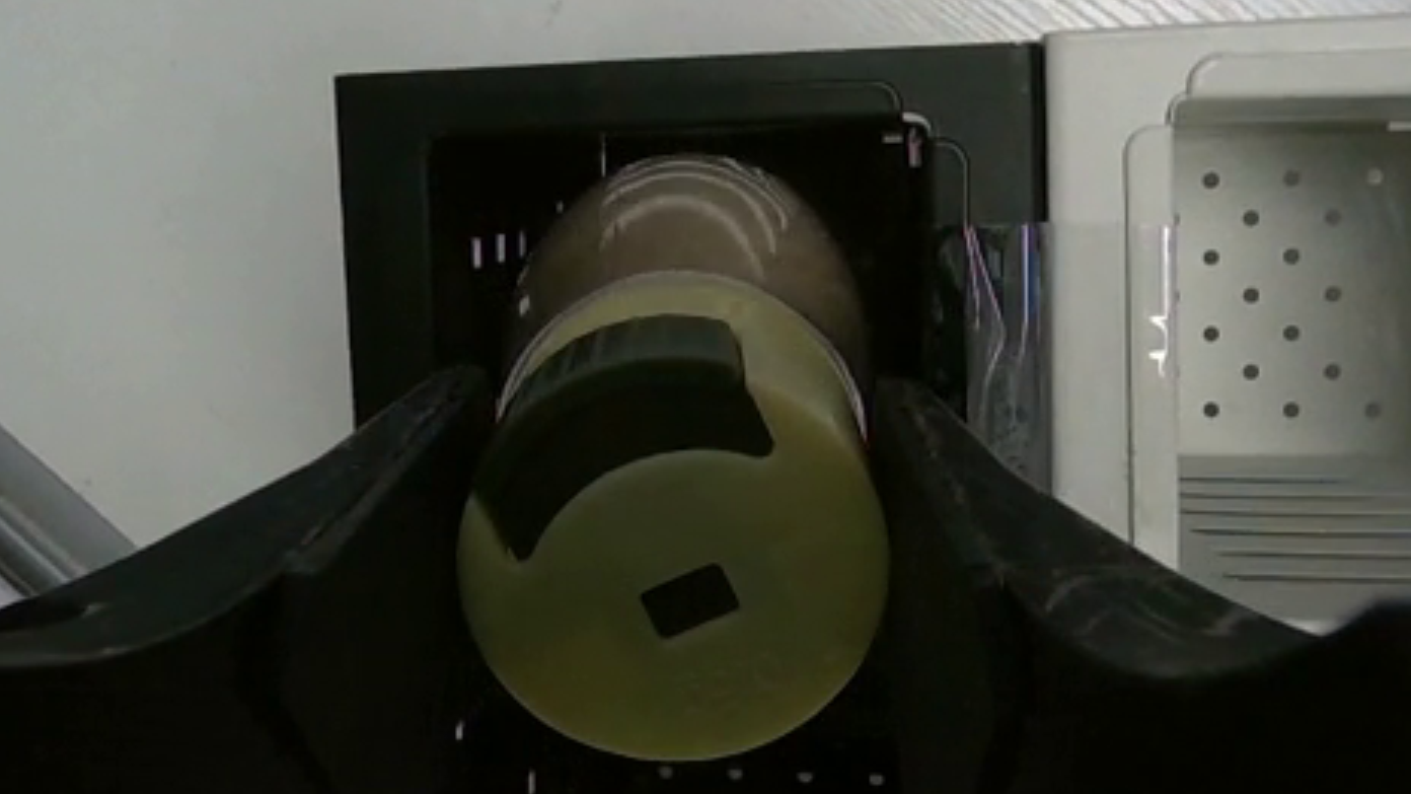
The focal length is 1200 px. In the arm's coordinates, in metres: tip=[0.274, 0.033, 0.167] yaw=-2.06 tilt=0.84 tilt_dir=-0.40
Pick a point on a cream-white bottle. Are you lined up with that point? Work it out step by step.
Cream-white bottle: at (670, 588)
Going straight down, the gripper lands at: (682, 398)
Gap right in the image ≈ 0.002 m
Gap up in the image ≈ -0.015 m
Image right, in the arm's axes = (cos(yaw), sin(yaw)) = (cos(-2.06), sin(-2.06)) = (-0.470, -0.883)
Image up, in the arm's axes = (-sin(yaw), cos(yaw)) = (0.883, -0.470)
Move = gap right * image right + gap up * image up = 0.002 * (-0.470, -0.883) + (-0.015) * (0.883, -0.470) = (-0.014, 0.005) m
Goal = tip + move = (0.274, 0.033) + (-0.014, 0.005) = (0.260, 0.038) m
Distance to move = sqrt((-0.014)^2 + 0.005^2) = 0.015 m
Lined up (within 0.02 m)? 0.015 < 0.02, so yes
